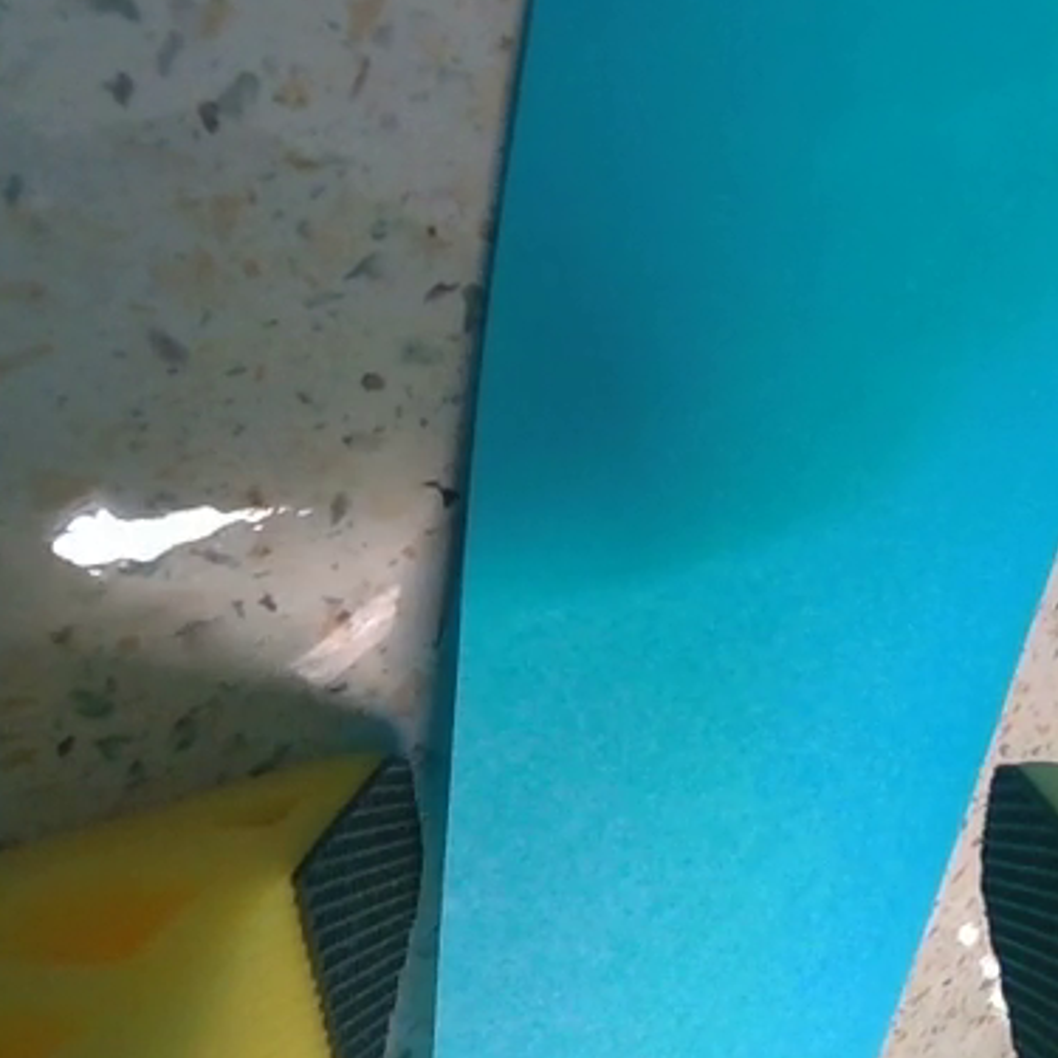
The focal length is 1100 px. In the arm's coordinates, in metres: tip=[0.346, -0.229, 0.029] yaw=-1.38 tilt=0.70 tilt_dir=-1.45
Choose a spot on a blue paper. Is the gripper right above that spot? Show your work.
Blue paper: pixel (864, 60)
Where the gripper would land: (579, 690)
Gap right in the image ≈ 0.033 m
Gap up in the image ≈ 0.055 m
Image right, in the arm's axes = (cos(yaw), sin(yaw)) = (cos(-1.38), sin(-1.38)) = (0.190, -0.982)
Image up, in the arm's axes = (-sin(yaw), cos(yaw)) = (0.982, 0.190)
Move = gap right · image right + gap up · image up = 0.033 · (0.190, -0.982) + 0.055 · (0.982, 0.190) = (0.060, -0.022) m
Goal = tip + move = (0.346, -0.229) + (0.060, -0.022) = (0.406, -0.251) m
Distance to move = √(0.060² + (-0.022)²) = 0.064 m
Lined up (within 0.02 m)? 0.064 ≥ 0.02, so no
